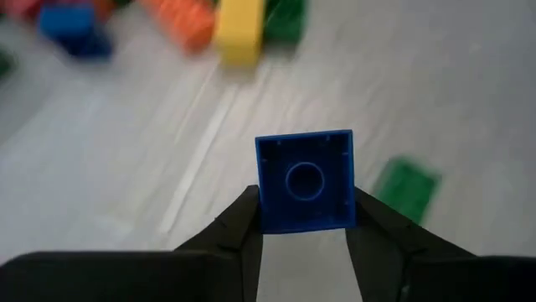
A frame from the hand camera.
Which way should a wrist camera swing, left or right, to re-center its view from the green block located at (406, 184) to the small square blue plastic brick located at (304, 160)? Answer: left
Would sliding the green block located at (406, 184) leftward in the image start closing the horizontal gap to the small square blue plastic brick located at (304, 160)? Answer: yes
